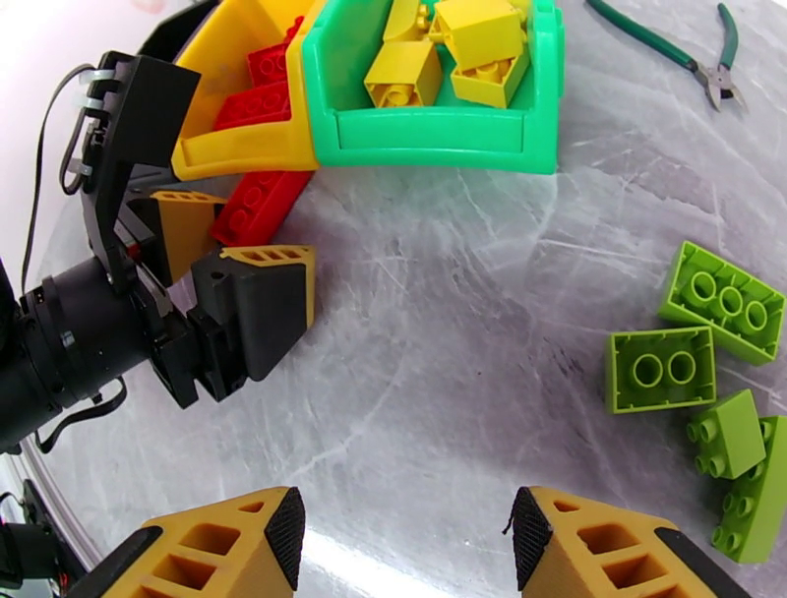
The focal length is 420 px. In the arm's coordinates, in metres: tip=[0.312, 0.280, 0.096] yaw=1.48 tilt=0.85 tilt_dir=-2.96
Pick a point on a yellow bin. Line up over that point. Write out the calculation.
Yellow bin: pixel (241, 28)
Going straight down, the gripper lands at: (468, 475)
Error right in the picture ≈ -0.142 m
Error up in the picture ≈ 0.306 m
Picture right, in the arm's axes = (cos(yaw), sin(yaw)) = (cos(1.48), sin(1.48)) = (0.091, 0.996)
Picture up, in the arm's axes = (-sin(yaw), cos(yaw)) = (-0.996, 0.091)
Move = error right × picture right + error up × picture up = -0.142 × (0.091, 0.996) + 0.306 × (-0.996, 0.091) = (-0.318, -0.114) m
New position = tip + move = (0.312, 0.280) + (-0.318, -0.114) = (-0.006, 0.166) m
Distance to move = √((-0.318)² + (-0.114)²) = 0.338 m
Lined up before the move (within 0.02 m)? 0.338 ≥ 0.02, so no
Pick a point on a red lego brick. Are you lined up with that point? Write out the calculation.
Red lego brick: pixel (264, 198)
Going straight down, the gripper lands at: (468, 475)
Error right in the picture ≈ -0.106 m
Error up in the picture ≈ 0.149 m
Picture right, in the arm's axes = (cos(yaw), sin(yaw)) = (cos(1.48), sin(1.48)) = (0.091, 0.996)
Picture up, in the arm's axes = (-sin(yaw), cos(yaw)) = (-0.996, 0.091)
Move = error right × picture right + error up × picture up = -0.106 × (0.091, 0.996) + 0.149 × (-0.996, 0.091) = (-0.158, -0.092) m
New position = tip + move = (0.312, 0.280) + (-0.158, -0.092) = (0.154, 0.188) m
Distance to move = √((-0.158)² + (-0.092)²) = 0.183 m
Lined up (within 0.02 m)? 0.183 ≥ 0.02, so no
